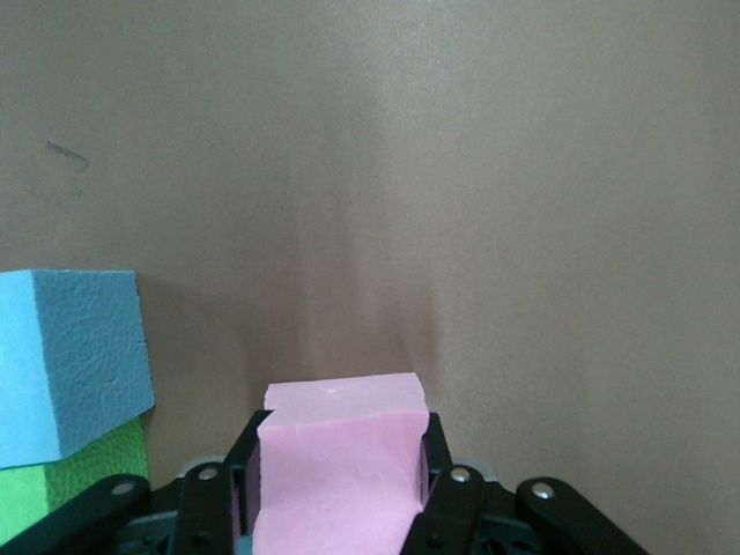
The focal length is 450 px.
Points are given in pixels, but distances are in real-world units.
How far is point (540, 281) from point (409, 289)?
0.057 metres

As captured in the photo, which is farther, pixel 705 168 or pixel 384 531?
pixel 705 168

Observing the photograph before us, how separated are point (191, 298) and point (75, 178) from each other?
0.237ft

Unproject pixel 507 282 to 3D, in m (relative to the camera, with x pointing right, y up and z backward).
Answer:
(0.058, 0.000, -0.194)

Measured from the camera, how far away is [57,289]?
14.5 centimetres

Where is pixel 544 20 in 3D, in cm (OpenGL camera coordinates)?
(7.4, 11.4, -19.3)

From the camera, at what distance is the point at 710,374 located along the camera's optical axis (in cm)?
19.5

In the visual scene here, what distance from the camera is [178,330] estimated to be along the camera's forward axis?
0.193 meters

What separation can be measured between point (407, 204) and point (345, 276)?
0.041 meters

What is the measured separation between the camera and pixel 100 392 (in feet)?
0.519

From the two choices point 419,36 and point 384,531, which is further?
point 419,36

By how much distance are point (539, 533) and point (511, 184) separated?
138 millimetres

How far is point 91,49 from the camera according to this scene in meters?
0.192

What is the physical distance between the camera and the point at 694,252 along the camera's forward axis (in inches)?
7.65

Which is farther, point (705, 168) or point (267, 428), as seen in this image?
point (705, 168)

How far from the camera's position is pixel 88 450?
0.511 ft

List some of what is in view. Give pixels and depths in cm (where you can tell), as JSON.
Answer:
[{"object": "pink block", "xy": [339, 401], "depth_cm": 15.4}, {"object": "blue block", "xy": [69, 359], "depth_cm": 14.6}, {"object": "green block", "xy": [64, 500]}]

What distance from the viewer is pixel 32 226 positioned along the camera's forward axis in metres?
0.192
